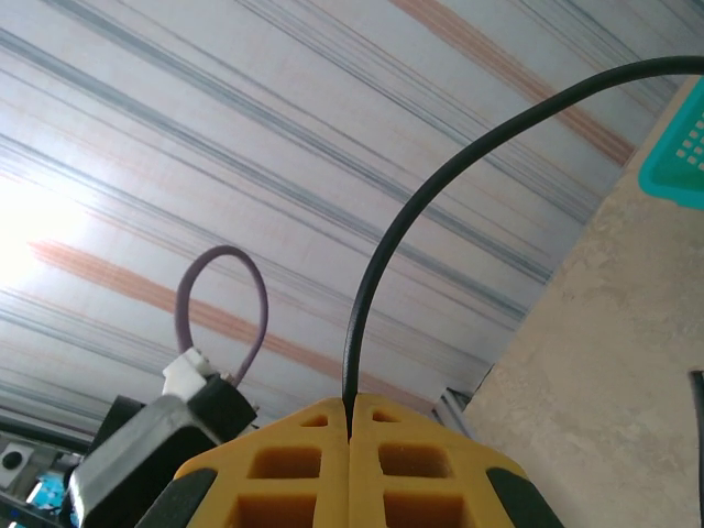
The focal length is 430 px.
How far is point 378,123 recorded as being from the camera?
0.61 metres

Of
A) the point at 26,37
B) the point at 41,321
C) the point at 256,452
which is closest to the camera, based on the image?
the point at 256,452

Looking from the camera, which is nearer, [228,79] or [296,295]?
[228,79]

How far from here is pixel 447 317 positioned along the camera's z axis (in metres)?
0.72

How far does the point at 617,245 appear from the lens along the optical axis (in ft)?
1.86

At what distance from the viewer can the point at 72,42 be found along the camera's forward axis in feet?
1.71

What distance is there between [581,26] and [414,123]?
0.28m

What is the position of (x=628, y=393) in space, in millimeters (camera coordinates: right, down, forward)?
(305, 144, 468)

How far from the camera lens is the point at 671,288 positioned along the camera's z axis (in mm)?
477

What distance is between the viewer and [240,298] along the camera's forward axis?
65.3cm

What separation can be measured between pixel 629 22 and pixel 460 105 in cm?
27.3

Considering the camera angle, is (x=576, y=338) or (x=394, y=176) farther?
(x=394, y=176)

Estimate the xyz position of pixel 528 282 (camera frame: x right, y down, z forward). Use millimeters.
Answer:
(299, 35, 721)

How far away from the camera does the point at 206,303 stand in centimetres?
64.6

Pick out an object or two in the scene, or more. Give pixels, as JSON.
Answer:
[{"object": "black cable", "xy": [409, 220]}]

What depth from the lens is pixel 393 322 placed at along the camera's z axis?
705 mm

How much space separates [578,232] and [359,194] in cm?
37.3

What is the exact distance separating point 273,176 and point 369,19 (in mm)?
243
